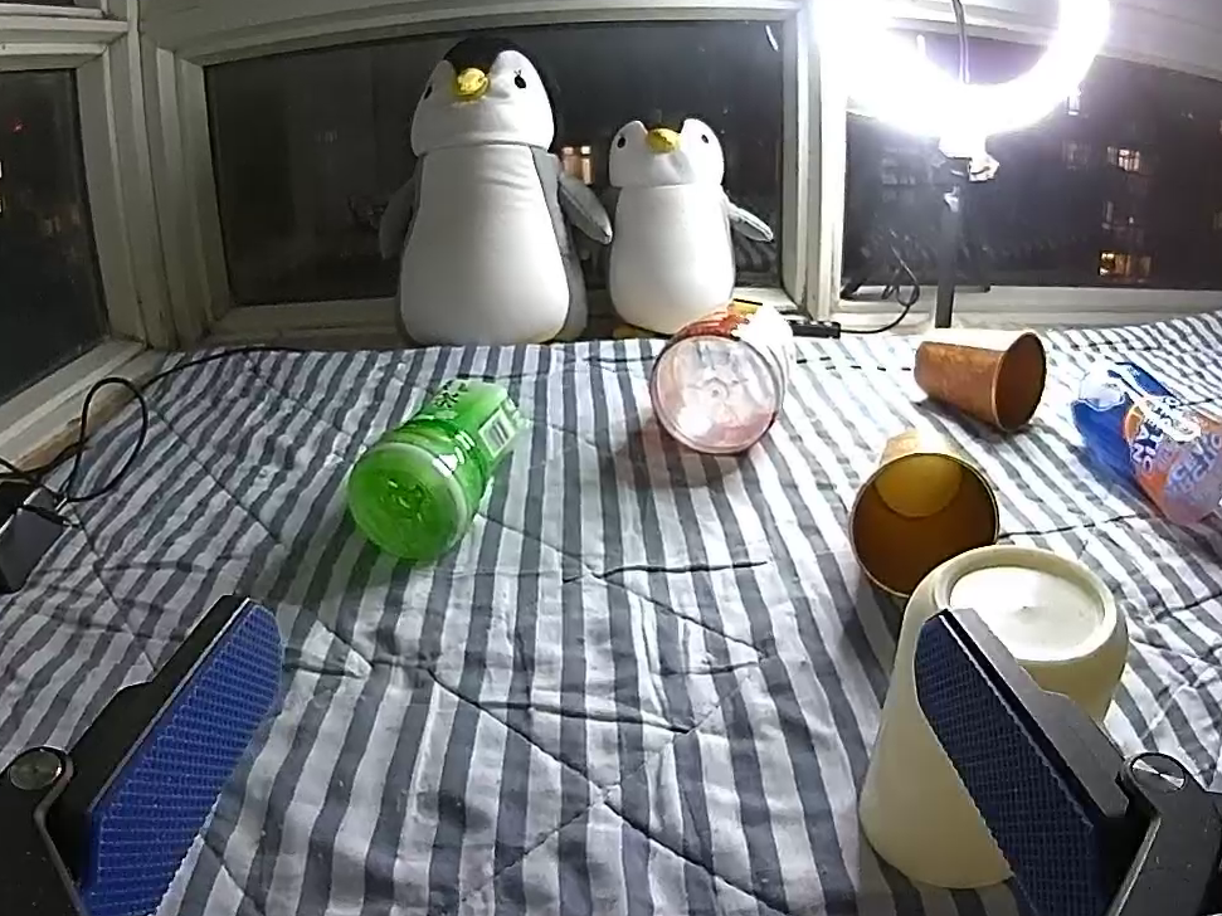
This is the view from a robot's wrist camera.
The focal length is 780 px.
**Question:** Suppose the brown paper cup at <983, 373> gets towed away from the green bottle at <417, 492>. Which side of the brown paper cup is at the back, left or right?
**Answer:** left

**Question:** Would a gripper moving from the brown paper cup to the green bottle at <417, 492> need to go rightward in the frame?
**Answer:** no

